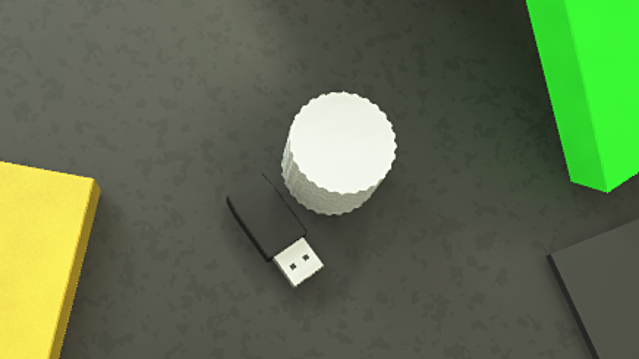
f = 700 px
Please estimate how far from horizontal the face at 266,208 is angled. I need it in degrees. 0°
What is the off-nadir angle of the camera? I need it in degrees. 19°
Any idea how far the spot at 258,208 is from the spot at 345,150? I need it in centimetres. 3 cm
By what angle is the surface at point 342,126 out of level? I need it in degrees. 0°
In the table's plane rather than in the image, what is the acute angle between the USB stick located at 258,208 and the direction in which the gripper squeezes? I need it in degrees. 54°
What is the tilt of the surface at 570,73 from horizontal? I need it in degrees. 90°
